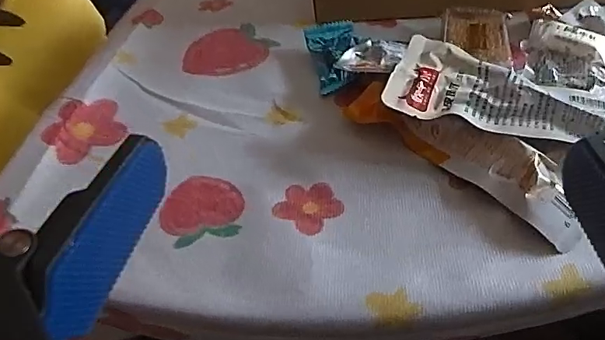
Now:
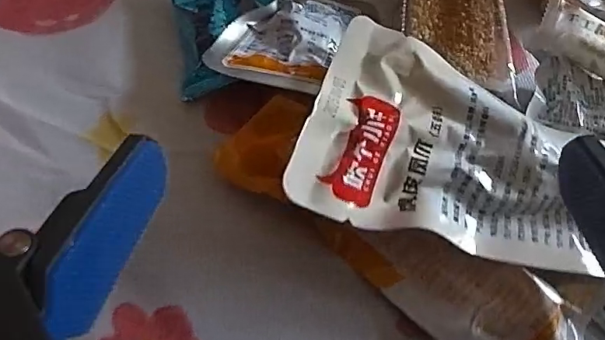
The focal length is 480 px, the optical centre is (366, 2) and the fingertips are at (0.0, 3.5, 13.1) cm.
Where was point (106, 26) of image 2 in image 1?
[266, 67]
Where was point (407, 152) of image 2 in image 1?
[445, 88]
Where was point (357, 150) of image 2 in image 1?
[418, 85]
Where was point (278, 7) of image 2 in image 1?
[371, 43]
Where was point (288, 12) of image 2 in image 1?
[378, 45]
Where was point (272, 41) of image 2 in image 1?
[370, 58]
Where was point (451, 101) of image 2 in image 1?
[469, 67]
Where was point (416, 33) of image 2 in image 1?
[450, 42]
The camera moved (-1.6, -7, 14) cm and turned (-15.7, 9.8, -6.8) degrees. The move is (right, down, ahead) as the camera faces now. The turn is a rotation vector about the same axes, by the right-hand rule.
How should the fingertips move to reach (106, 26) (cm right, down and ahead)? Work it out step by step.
In image 1: (266, 67)
Lens distortion: large, but it has little effect on this depth
Corrected for the turn = (266, 67) rotated by (15.7, -9.8, 6.8) degrees = (176, -84)
Shift in y = -84 - 26 = -110 px
Pixels from centre = -84 - 2 = -86 px
Depth = (focal length * move down - pixels from centre * move ahead) / shift = (480 * (-7) - (-86) * 14) / (-110) = (-3360 - (-1204)) / (-110) = -2156 / (-110) = 19.6 cm
Right of the camera ≈ -11.9 cm
Down from the camera ≈ 1.1 cm
From the fingertips = (right, down, depth) - fingertips = (-11.9, 1.1, 19.6) - (0.0, 3.5, 13.1) = (-11.9, -2.4, 6.5) cm
Between the fingers? no
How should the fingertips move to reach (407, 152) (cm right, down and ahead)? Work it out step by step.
In image 1: (445, 88)
Lens distortion: small
Corrected for the turn = (445, 88) rotated by (15.7, -9.8, 6.8) degrees = (359, -41)
Shift in y = -41 - 152 = -193 px
Pixels from centre = -41 - 2 = -43 px
Depth = (focal length * move down - pixels from centre * move ahead) / shift = (480 * (-7) - (-43) * 14) / (-193) = (-3360 - (-602)) / (-193) = -2758 / (-193) = 14.3 cm
Right of the camera ≈ 1.3 cm
Down from the camera ≈ 4.6 cm
From the fingertips = (right, down, depth) - fingertips = (1.3, 4.6, 14.3) - (0.0, 3.5, 13.1) = (1.3, 1.1, 1.2) cm
Between the fingers? maybe
